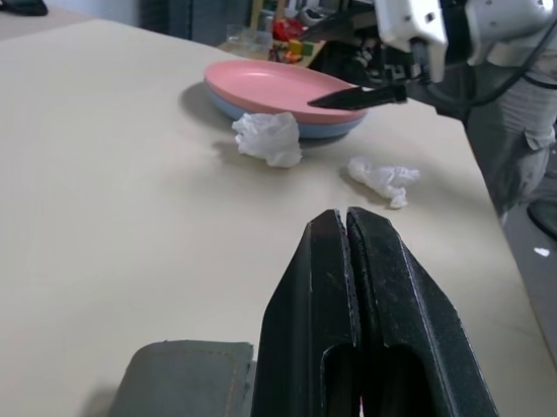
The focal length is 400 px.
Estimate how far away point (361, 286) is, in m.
0.07
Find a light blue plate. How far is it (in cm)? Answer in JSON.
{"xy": [310, 131], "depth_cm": 40.8}
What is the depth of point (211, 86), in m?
0.41
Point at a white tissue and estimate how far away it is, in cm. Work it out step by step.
Location: (267, 136)
Opposite edges: (236, 141), (298, 139)
Apparent span = √((298 − 236)² + (141 − 139)²) = 62 px
Real span ≈ 5.6 cm
Distance = focal length × real span / apparent span = 400 × 5.6 / 62 = 36.1 cm
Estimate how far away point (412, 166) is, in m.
0.42
